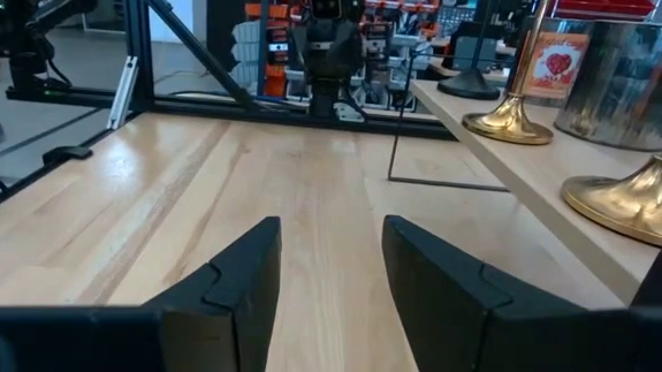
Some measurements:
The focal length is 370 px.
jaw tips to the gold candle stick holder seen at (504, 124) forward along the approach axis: 18.4cm
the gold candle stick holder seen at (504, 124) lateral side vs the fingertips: Right
